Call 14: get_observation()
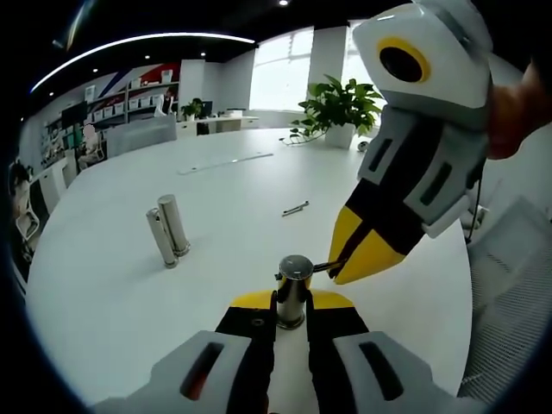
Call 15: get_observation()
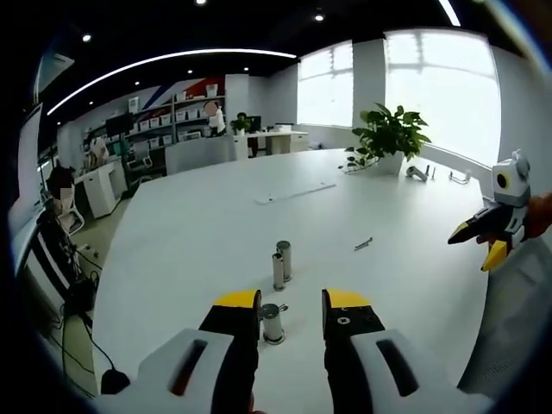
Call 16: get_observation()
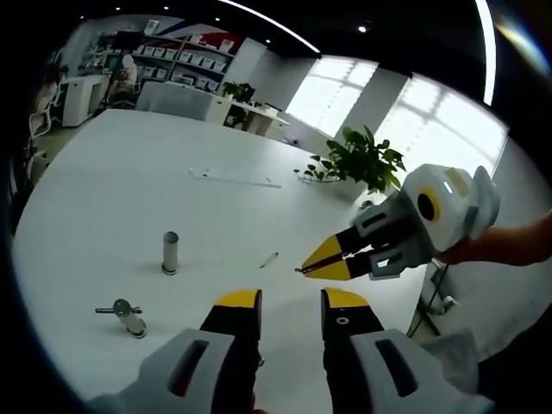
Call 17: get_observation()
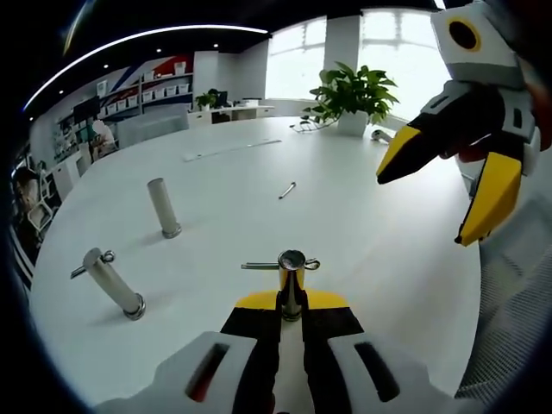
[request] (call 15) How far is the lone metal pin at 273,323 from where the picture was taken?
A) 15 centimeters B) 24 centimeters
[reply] A)
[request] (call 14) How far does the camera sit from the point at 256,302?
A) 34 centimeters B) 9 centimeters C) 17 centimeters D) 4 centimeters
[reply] B)
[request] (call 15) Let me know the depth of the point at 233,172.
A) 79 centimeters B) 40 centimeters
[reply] A)
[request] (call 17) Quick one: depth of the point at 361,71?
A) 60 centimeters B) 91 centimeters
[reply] A)
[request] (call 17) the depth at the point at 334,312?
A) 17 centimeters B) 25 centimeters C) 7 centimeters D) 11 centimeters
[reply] C)
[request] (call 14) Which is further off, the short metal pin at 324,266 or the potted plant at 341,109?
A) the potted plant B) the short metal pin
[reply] A)
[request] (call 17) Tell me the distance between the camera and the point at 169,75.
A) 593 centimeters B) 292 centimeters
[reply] B)
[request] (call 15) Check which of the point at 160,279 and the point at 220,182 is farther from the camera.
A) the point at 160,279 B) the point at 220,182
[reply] B)
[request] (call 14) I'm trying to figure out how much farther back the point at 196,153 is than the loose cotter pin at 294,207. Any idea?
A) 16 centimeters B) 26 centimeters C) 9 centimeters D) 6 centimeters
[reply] B)
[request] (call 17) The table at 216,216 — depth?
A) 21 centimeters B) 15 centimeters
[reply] A)
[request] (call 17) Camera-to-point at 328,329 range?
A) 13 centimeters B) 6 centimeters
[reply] B)
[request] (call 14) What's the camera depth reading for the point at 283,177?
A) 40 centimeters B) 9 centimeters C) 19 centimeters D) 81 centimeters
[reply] A)
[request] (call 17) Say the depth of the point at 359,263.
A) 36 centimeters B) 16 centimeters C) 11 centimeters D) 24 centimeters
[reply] B)
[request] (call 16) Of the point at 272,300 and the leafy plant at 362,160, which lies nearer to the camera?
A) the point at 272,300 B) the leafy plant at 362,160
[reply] A)
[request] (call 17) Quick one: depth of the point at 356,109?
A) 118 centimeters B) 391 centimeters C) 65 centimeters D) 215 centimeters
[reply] C)
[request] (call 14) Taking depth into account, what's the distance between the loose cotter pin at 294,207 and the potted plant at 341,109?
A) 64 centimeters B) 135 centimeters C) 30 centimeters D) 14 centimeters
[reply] A)
